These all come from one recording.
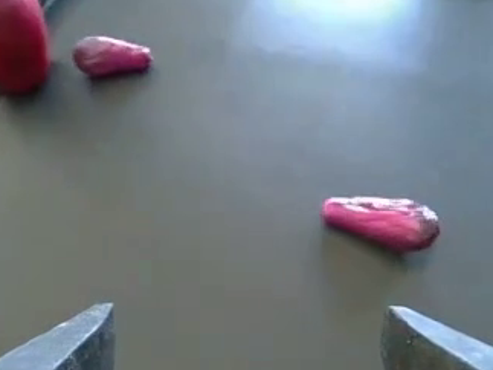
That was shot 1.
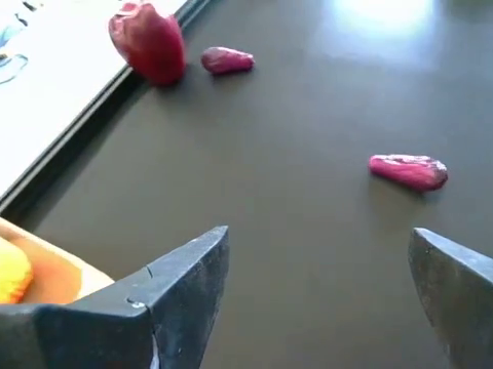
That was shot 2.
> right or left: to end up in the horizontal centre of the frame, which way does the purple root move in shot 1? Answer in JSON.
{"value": "left"}
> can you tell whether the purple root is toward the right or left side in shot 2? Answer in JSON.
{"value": "right"}
